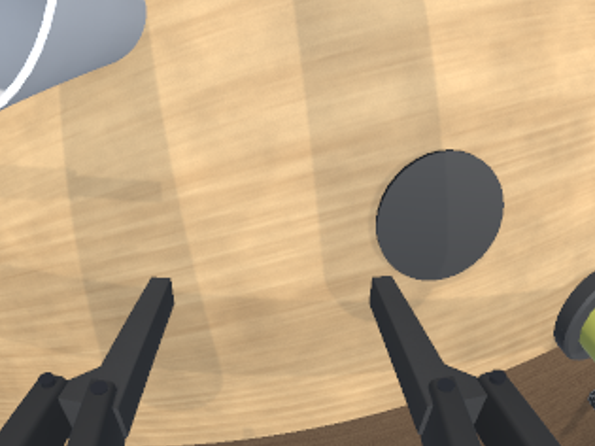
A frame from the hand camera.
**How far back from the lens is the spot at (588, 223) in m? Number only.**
0.247

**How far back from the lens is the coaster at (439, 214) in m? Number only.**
0.230

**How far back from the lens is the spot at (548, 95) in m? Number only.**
0.206

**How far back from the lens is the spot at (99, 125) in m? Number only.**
0.201

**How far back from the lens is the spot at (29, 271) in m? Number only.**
0.239

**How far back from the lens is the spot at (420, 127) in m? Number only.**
0.212

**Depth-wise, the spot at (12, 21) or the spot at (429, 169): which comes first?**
spot at (12, 21)

